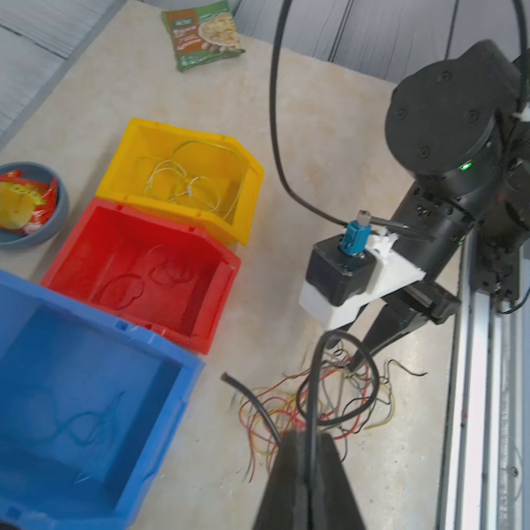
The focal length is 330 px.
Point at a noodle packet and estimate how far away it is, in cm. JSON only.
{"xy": [203, 29], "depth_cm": 60.1}
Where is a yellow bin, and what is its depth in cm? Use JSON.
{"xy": [186, 175], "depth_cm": 48.2}
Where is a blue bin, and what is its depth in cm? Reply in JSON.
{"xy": [21, 399], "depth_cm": 35.7}
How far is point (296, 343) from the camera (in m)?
0.416
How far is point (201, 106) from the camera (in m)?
0.551
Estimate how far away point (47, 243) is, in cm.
42.9
